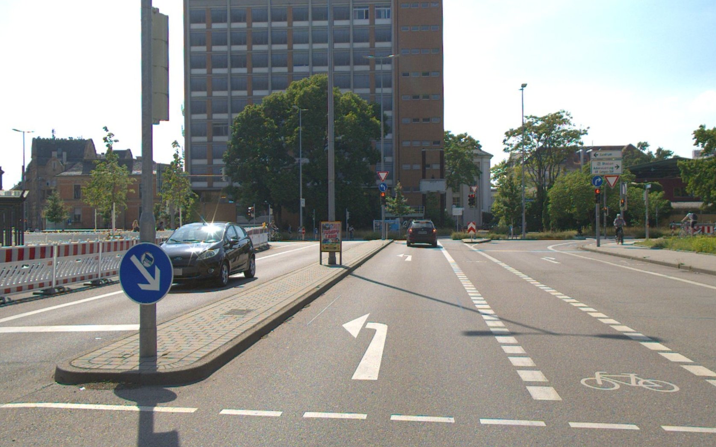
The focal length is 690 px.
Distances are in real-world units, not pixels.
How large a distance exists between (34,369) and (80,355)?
73cm

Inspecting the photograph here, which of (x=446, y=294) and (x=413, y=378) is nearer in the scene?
(x=413, y=378)

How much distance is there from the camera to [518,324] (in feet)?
33.2

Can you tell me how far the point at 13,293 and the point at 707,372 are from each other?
12851 mm

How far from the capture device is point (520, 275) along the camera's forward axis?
1963cm

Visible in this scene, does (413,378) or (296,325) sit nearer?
(413,378)

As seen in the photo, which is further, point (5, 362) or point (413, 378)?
point (5, 362)

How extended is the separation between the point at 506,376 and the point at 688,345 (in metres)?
3.15

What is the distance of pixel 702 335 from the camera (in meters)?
9.33

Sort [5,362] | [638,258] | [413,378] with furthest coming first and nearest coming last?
[638,258]
[5,362]
[413,378]

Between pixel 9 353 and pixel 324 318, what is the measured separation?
4.39m

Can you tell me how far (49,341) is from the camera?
9023mm

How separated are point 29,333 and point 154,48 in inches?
188

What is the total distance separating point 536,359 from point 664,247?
29157mm

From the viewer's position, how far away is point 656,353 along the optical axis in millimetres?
8010

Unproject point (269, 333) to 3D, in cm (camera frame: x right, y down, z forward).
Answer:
(-118, 138, 918)

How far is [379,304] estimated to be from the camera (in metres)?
12.4

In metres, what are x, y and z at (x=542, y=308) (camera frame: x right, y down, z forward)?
(3.24, 1.43, 12.09)

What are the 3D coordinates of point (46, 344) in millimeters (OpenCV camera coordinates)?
(-3922, 1447, 8783)

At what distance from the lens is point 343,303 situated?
12635 mm

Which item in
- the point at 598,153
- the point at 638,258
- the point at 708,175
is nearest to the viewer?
the point at 638,258

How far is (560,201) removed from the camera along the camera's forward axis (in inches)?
3045

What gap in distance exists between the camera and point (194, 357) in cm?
698
